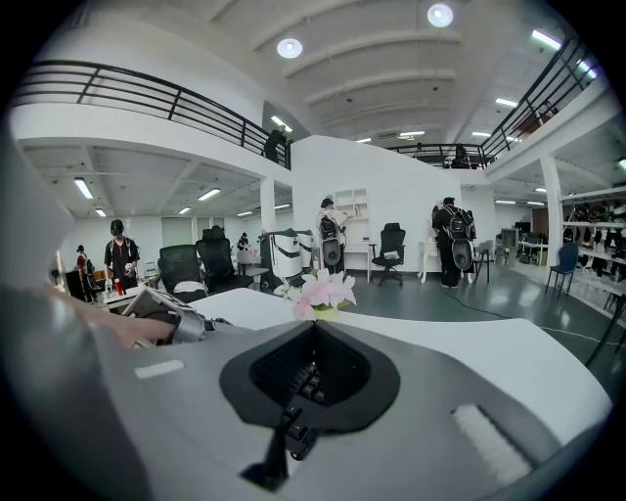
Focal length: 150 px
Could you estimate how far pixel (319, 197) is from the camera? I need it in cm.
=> 321.6 cm
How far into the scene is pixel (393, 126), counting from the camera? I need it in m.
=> 4.313 m
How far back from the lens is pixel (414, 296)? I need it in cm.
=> 179.8 cm
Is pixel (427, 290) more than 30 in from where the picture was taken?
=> yes
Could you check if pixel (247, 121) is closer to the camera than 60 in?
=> no
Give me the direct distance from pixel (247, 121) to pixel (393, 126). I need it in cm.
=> 522.8 cm
